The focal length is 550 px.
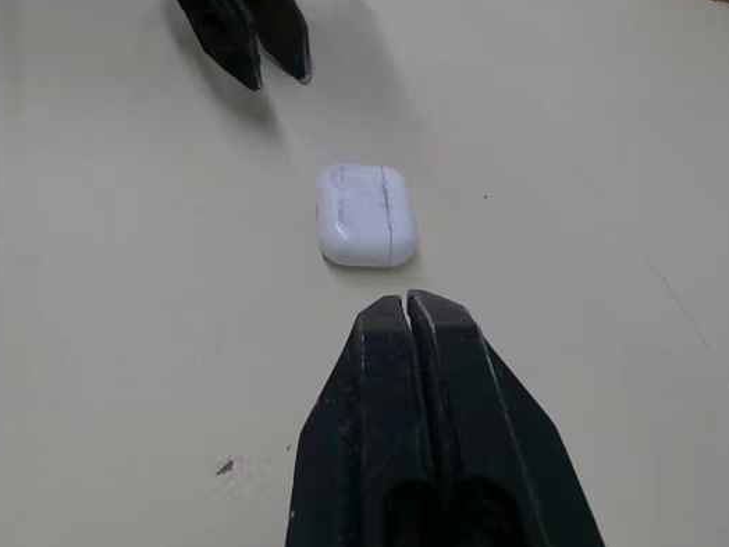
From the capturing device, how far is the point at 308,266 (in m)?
0.243

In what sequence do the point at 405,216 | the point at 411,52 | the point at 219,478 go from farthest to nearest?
the point at 411,52 > the point at 405,216 > the point at 219,478

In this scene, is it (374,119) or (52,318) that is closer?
(52,318)

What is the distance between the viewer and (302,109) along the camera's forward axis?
29.6 centimetres

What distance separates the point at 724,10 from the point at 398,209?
1.383ft

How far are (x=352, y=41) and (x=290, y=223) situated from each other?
0.152 m

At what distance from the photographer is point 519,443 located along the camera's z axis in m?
0.063

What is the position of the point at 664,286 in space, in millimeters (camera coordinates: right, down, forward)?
(153, 6, 277)

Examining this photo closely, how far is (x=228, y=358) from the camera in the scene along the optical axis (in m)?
0.211

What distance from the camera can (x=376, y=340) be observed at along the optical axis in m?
0.075

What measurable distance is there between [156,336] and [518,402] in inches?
6.85

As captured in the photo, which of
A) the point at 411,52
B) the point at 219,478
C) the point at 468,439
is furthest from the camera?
the point at 411,52

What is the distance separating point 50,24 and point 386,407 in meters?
0.328

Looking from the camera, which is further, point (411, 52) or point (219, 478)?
point (411, 52)

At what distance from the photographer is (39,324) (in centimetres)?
20.4

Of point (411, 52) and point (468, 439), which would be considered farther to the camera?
point (411, 52)

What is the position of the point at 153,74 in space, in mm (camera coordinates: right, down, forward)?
(-113, -107, 287)

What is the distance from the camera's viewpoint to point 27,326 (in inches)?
7.99

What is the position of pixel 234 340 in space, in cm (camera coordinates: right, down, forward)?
(-5.1, 2.6, 21.6)

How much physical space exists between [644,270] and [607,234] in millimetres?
26

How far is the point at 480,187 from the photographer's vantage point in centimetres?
28.9

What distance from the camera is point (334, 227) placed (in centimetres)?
23.7

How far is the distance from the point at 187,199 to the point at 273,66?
4.25 inches
